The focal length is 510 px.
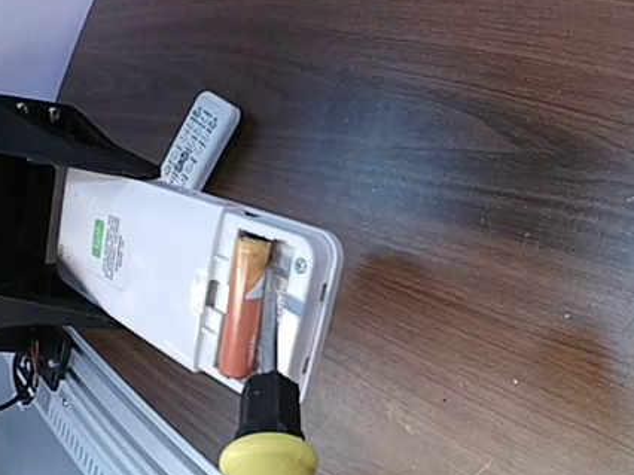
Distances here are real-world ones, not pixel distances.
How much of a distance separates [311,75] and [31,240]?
232 millimetres

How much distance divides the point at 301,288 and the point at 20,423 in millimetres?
609

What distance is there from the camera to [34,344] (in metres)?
0.52

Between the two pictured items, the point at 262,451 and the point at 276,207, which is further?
the point at 276,207

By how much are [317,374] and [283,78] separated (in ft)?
0.71

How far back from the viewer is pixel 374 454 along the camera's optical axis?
0.28 meters

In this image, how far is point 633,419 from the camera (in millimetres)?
201

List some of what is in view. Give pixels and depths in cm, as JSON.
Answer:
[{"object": "screwdriver", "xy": [265, 466], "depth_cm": 8.2}]

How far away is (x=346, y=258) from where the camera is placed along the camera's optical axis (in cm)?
31.2

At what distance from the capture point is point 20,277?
0.19 m

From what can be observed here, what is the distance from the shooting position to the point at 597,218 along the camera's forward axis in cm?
22.9

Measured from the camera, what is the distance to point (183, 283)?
6.03 inches

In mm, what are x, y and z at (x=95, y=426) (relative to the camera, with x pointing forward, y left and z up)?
(438, 213, -187)

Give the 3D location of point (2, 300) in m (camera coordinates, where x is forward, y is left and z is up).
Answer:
(0.175, 0.126, -0.025)

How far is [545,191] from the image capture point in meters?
0.25

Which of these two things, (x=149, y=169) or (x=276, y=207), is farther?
(x=276, y=207)

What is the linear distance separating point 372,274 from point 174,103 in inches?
10.38
